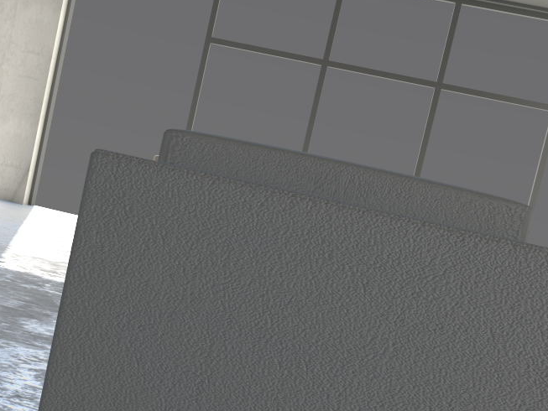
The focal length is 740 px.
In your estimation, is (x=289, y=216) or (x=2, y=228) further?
(x=2, y=228)

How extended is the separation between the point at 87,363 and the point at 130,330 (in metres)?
0.08

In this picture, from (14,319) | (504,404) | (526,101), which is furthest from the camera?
(526,101)

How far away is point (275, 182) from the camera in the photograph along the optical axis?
1145mm

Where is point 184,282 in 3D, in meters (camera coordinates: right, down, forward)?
(-0.13, 0.11, 1.09)

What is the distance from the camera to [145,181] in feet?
3.58

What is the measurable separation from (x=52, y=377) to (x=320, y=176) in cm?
51

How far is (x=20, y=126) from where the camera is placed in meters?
6.41

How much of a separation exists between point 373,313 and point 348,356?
0.24 ft

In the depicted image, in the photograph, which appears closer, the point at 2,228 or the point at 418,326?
the point at 418,326

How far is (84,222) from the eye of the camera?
3.60 feet

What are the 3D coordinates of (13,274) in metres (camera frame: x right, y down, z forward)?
(-1.12, 0.30, 3.11)

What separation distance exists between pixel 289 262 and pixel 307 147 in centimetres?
537

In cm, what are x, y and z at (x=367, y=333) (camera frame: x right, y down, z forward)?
(13, 18, 107)

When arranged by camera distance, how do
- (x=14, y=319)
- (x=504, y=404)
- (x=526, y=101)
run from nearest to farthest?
(x=504, y=404) < (x=14, y=319) < (x=526, y=101)

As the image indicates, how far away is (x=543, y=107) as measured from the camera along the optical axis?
629cm

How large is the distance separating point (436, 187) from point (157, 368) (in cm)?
50

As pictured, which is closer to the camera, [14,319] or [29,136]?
[14,319]

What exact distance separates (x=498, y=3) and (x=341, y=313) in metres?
5.78

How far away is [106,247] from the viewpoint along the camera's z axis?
3.60 feet

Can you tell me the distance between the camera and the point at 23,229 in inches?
186

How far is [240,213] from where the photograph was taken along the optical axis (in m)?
1.08

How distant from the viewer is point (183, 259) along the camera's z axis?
3.57ft
